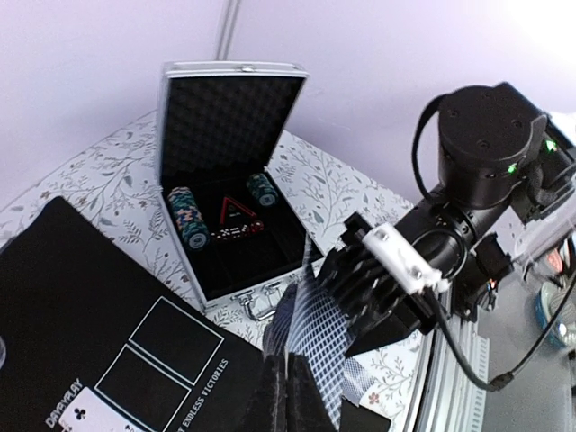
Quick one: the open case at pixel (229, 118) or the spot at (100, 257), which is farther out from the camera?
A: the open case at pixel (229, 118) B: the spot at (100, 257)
A
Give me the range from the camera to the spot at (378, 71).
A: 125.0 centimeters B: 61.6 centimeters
B
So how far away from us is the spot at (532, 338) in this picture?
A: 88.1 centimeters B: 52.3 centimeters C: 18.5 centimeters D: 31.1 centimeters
B
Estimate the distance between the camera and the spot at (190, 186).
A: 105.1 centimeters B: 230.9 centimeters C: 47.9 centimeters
C
